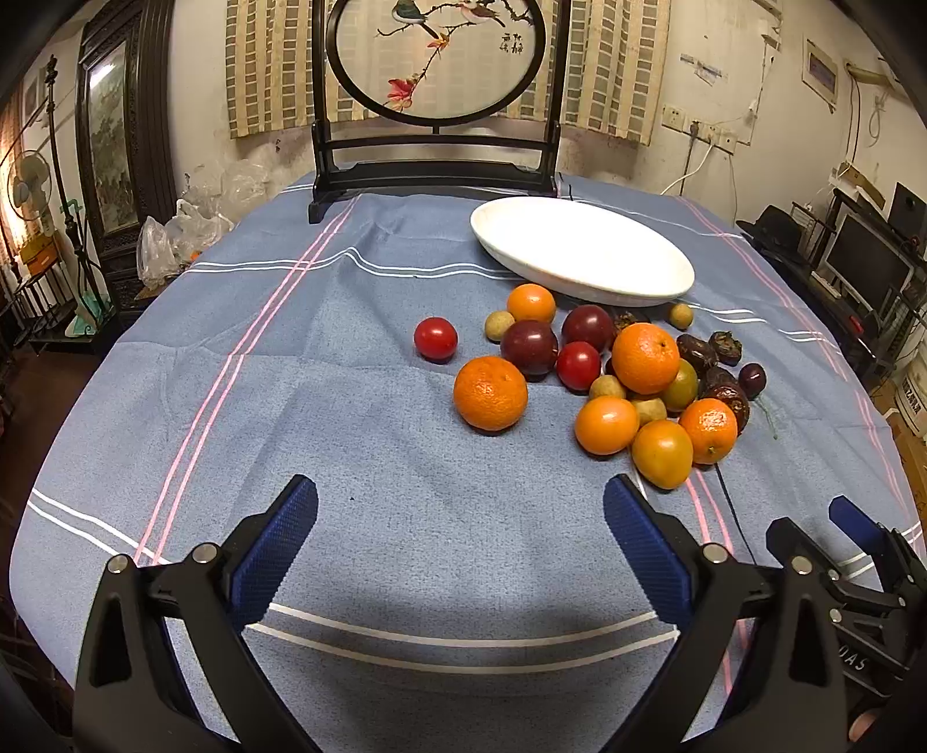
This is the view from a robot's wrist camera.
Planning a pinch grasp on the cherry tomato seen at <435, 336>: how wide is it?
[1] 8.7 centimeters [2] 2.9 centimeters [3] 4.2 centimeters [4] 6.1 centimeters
2
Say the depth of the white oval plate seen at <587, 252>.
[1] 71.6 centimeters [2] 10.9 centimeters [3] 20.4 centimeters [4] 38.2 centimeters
4
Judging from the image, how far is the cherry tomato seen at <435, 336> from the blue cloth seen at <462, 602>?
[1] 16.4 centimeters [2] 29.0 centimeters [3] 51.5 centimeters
1
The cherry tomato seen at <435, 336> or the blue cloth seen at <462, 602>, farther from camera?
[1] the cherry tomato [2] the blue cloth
1
